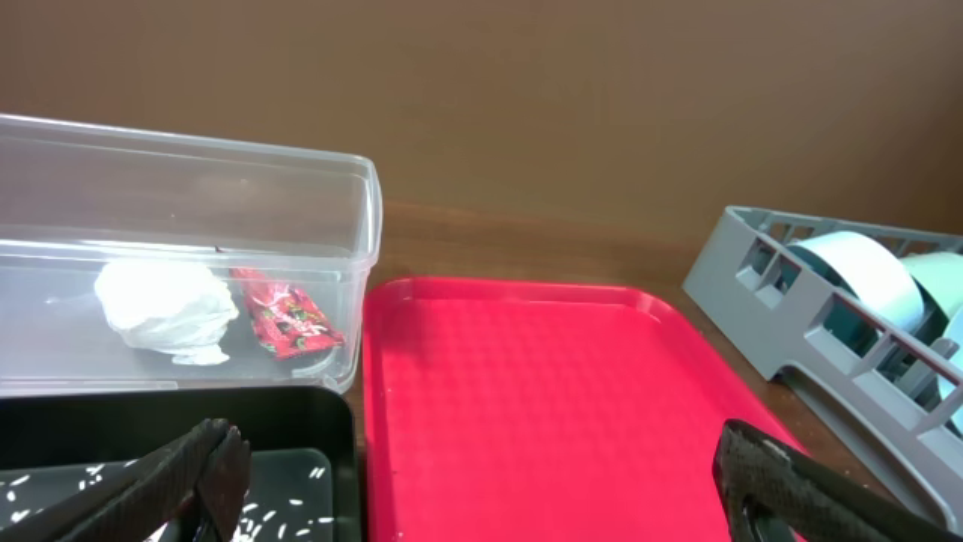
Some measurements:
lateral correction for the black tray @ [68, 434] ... Left.
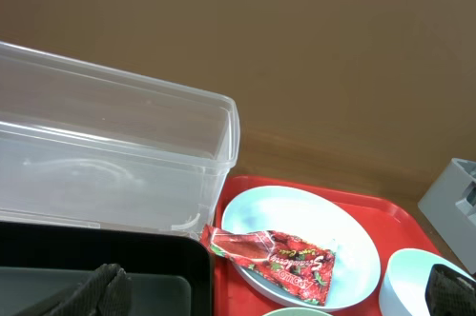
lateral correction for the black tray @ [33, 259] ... Left.
